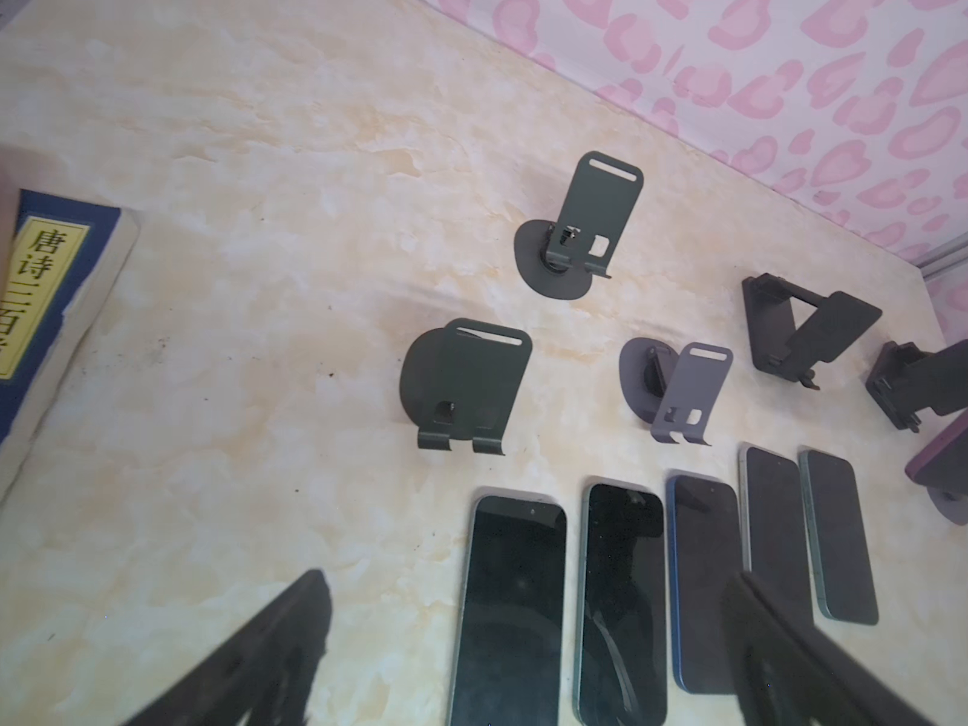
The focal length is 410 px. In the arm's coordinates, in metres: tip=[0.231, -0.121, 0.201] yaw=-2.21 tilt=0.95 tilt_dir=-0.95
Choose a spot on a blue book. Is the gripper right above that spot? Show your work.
Blue book: at (74, 238)
Where the gripper would land: (399, 574)
Offset right in the picture ≈ -0.206 m
Offset up in the picture ≈ 0.170 m
Picture right, in the arm's axes = (cos(yaw), sin(yaw)) = (cos(-2.21), sin(-2.21)) = (-0.597, -0.803)
Picture up, in the arm's axes = (-sin(yaw), cos(yaw)) = (0.803, -0.597)
Move = offset right × picture right + offset up × picture up = -0.206 × (-0.597, -0.803) + 0.170 × (0.803, -0.597) = (0.259, 0.064) m
Target = tip + move = (0.231, -0.121) + (0.259, 0.064) = (0.490, -0.057) m
Distance to move = √(0.259² + 0.064²) = 0.267 m
Lined up (within 0.02 m)? 0.267 ≥ 0.02, so no
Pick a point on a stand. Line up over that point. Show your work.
Stand: at (465, 364)
Where the gripper would land: (399, 574)
Offset right in the picture ≈ 0.016 m
Offset up in the picture ≈ 0.109 m
Picture right, in the arm's axes = (cos(yaw), sin(yaw)) = (cos(-2.21), sin(-2.21)) = (-0.597, -0.803)
Picture up, in the arm's axes = (-sin(yaw), cos(yaw)) = (0.803, -0.597)
Move = offset right × picture right + offset up × picture up = 0.016 × (-0.597, -0.803) + 0.109 × (0.803, -0.597) = (0.078, -0.078) m
Target = tip + move = (0.231, -0.121) + (0.078, -0.078) = (0.309, -0.199) m
Distance to move = √(0.078² + (-0.078)²) = 0.110 m
Lined up before moving (within 0.02 m)? 0.110 ≥ 0.02, so no
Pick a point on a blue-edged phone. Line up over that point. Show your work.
Blue-edged phone: at (703, 500)
Where the gripper would land: (399, 574)
Offset right in the picture ≈ 0.248 m
Offset up in the picture ≈ 0.050 m
Picture right, in the arm's axes = (cos(yaw), sin(yaw)) = (cos(-2.21), sin(-2.21)) = (-0.597, -0.803)
Picture up, in the arm's axes = (-sin(yaw), cos(yaw)) = (0.803, -0.597)
Move = offset right × picture right + offset up × picture up = 0.248 × (-0.597, -0.803) + 0.050 × (0.803, -0.597) = (-0.108, -0.229) m
Target = tip + move = (0.231, -0.121) + (-0.108, -0.229) = (0.123, -0.350) m
Distance to move = √((-0.108)² + (-0.229)²) = 0.253 m
Lined up before moving (within 0.02 m)? 0.253 ≥ 0.02, so no
